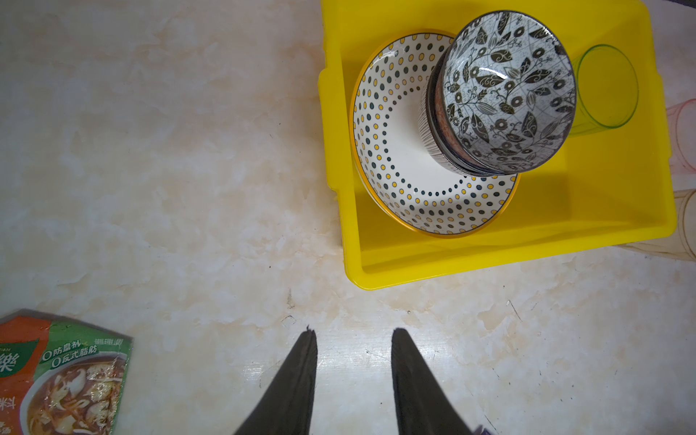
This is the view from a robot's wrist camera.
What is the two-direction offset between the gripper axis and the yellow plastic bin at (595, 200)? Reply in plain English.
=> It's 32.8 centimeters to the right and 4.9 centimeters down.
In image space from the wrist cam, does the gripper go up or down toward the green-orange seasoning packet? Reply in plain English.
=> Down in the wrist-cam view.
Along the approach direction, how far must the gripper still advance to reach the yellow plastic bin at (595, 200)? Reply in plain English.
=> About 22.8 centimeters along the axis.
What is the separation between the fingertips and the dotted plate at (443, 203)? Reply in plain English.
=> The gap is 21.6 centimeters.
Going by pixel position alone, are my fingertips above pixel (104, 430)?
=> Yes.
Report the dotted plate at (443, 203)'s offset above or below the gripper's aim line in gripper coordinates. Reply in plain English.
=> The TCP, moving up or down in the end effector's frame to center on the dotted plate at (443, 203), needs to go 3.1 centimeters down.
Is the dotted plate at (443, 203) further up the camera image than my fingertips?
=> Yes.
